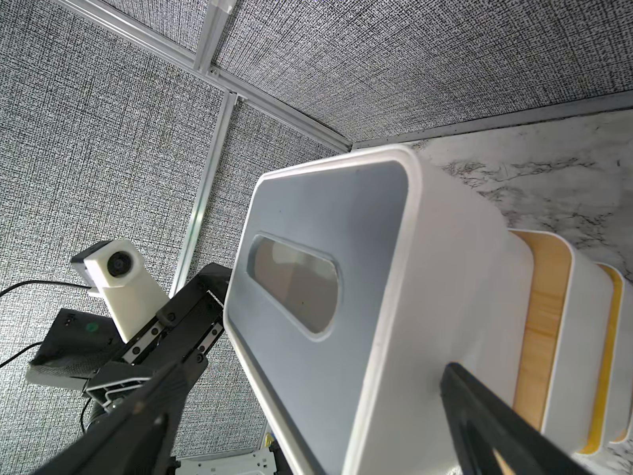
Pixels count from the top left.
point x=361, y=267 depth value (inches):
4.1
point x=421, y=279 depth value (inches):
3.6
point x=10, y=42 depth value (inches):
20.7
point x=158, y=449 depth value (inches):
3.3
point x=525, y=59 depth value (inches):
13.7
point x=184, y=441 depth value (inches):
32.3
